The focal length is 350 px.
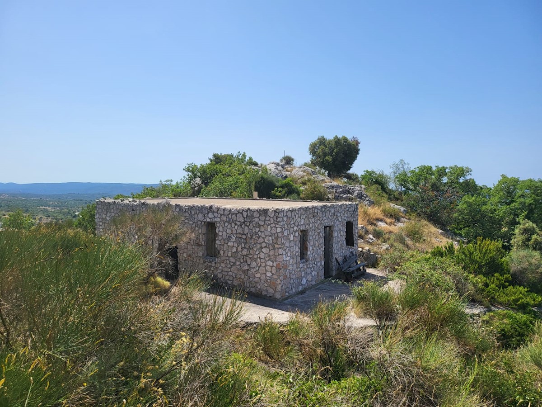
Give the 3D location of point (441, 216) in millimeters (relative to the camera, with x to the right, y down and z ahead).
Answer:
(13562, 1063, 27578)

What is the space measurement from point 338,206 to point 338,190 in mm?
13147

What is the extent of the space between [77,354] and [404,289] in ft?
25.1

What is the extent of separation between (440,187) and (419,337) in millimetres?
25600

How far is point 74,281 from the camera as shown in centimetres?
379

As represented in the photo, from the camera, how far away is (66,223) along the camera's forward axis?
13.1 meters

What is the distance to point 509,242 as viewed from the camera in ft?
76.0

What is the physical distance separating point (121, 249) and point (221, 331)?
6.26 ft

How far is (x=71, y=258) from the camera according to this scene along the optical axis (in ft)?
15.2

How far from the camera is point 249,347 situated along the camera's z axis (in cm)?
620

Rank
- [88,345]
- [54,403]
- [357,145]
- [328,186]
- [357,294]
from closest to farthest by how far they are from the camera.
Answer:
[54,403], [88,345], [357,294], [328,186], [357,145]

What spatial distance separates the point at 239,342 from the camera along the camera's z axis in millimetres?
6180

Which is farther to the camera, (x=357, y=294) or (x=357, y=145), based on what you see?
(x=357, y=145)

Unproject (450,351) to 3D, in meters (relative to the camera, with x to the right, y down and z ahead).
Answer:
(3.38, 2.79, 6.54)

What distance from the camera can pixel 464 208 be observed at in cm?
2534

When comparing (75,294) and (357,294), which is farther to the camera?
(357,294)

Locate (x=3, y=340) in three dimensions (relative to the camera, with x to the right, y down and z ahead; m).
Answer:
(-2.69, 1.37, 3.48)

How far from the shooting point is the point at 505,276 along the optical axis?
11164mm

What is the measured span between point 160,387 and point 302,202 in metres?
11.8

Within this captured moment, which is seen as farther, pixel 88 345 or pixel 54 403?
pixel 88 345

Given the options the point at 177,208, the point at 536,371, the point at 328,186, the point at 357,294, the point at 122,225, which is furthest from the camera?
the point at 328,186

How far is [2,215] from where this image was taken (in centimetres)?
3247

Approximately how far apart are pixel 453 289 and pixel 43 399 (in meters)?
10.1
